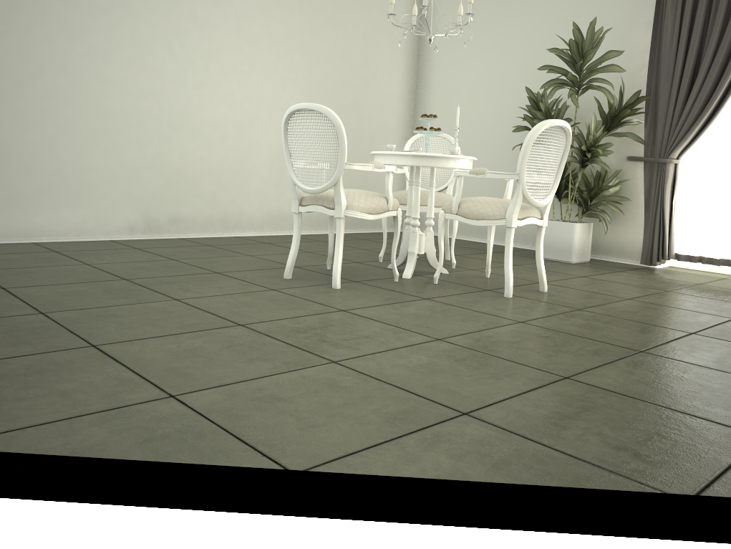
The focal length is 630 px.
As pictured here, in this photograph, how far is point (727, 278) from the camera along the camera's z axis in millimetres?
5182

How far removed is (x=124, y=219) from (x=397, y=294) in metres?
2.85

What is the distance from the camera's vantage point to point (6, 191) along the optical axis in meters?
4.67

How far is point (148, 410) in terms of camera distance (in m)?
1.77

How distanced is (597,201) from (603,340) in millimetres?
3436

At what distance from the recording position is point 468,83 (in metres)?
6.90

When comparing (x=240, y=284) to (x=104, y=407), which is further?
(x=240, y=284)

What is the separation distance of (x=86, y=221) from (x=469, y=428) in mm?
4274

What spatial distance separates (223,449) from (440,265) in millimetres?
2647

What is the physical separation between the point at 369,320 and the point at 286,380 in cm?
94

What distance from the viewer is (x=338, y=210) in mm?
3662

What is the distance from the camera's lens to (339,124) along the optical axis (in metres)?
3.47

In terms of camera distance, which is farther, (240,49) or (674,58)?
(240,49)

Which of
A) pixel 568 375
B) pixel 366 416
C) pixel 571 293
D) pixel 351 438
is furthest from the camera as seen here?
pixel 571 293

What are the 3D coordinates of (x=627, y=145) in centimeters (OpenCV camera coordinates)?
(239, -118, 568)

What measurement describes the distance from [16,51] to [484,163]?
453 cm

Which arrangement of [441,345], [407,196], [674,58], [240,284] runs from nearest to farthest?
1. [441,345]
2. [240,284]
3. [407,196]
4. [674,58]

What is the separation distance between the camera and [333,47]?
6521 mm

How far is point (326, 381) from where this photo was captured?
6.85 ft

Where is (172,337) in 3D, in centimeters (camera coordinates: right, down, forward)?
(-75, 24, 249)

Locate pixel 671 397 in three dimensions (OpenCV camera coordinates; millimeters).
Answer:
(1012, 404, 2141)

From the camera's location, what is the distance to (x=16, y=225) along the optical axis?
4.76 meters

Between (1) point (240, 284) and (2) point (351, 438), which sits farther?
(1) point (240, 284)
